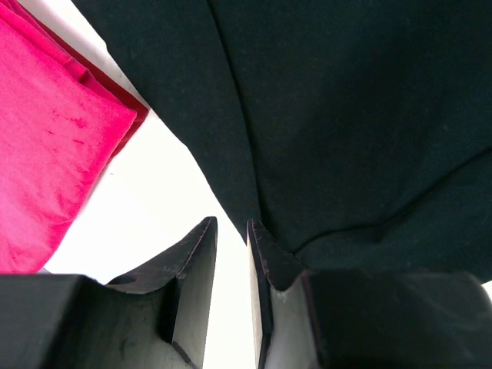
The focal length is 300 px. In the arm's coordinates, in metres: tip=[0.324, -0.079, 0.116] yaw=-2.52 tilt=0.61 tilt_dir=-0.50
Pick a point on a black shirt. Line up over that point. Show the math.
Black shirt: at (346, 115)
Spot straight below the gripper: (271, 173)
Gap right in the image: about 0.050 m
Gap up in the image: about 0.046 m
Image right, in the arm's axes = (cos(yaw), sin(yaw)) = (cos(-2.52), sin(-2.52)) = (-0.813, -0.582)
Image up, in the arm's axes = (-sin(yaw), cos(yaw)) = (0.582, -0.813)
Move = gap right * image right + gap up * image up = 0.050 * (-0.813, -0.582) + 0.046 * (0.582, -0.813) = (-0.014, -0.066) m
Goal = tip + move = (0.324, -0.079) + (-0.014, -0.066) = (0.310, -0.145) m
Distance to move = sqrt((-0.014)^2 + (-0.066)^2) = 0.067 m
Lined up before the move (within 0.02 m)? 0.067 >= 0.02, so no
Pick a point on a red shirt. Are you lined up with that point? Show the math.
Red shirt: at (46, 138)
Spot straight below the gripper: (271, 173)
Gap right in the image: about -0.149 m
Gap up in the image: about 0.028 m
Image right, in the arm's axes = (cos(yaw), sin(yaw)) = (cos(-2.52), sin(-2.52)) = (-0.813, -0.582)
Image up, in the arm's axes = (-sin(yaw), cos(yaw)) = (0.582, -0.813)
Move = gap right * image right + gap up * image up = -0.149 * (-0.813, -0.582) + 0.028 * (0.582, -0.813) = (0.137, 0.064) m
Goal = tip + move = (0.324, -0.079) + (0.137, 0.064) = (0.461, -0.015) m
Distance to move = sqrt(0.137^2 + 0.064^2) = 0.151 m
Lined up (within 0.02 m)? 0.151 >= 0.02, so no
